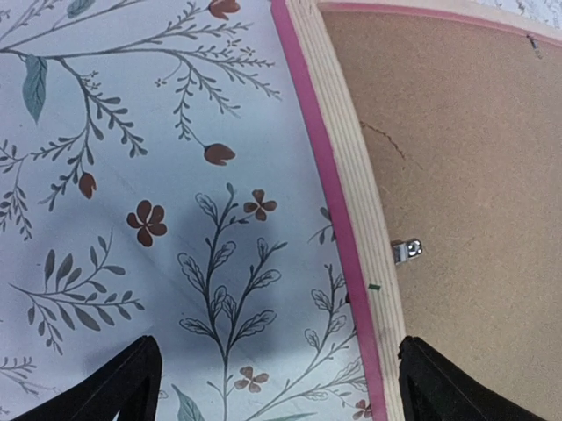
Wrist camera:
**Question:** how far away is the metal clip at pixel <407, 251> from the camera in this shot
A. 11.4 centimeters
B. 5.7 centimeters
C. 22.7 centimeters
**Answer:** A

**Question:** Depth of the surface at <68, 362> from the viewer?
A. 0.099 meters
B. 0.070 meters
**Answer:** A

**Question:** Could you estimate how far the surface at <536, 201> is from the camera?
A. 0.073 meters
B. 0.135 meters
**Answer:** B

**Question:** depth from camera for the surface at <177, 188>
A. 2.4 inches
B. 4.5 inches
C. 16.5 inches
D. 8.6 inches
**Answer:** B

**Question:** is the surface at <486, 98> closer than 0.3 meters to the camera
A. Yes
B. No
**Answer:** A

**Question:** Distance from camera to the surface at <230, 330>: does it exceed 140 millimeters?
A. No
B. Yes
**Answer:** A

